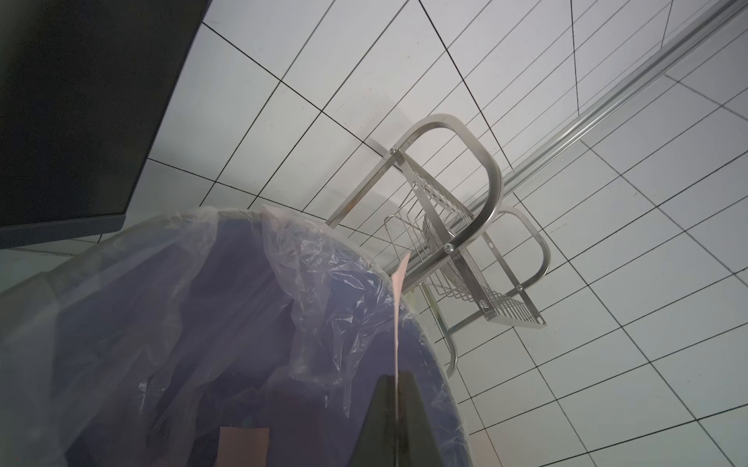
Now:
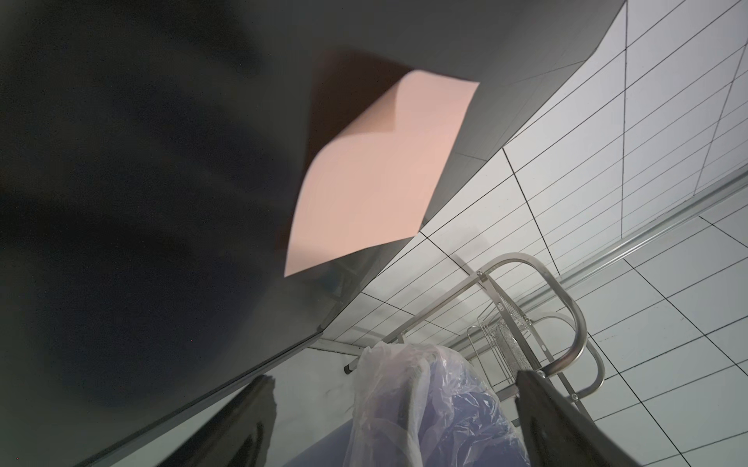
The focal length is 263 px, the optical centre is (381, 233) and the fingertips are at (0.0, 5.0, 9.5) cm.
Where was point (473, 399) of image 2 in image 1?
[355, 281]
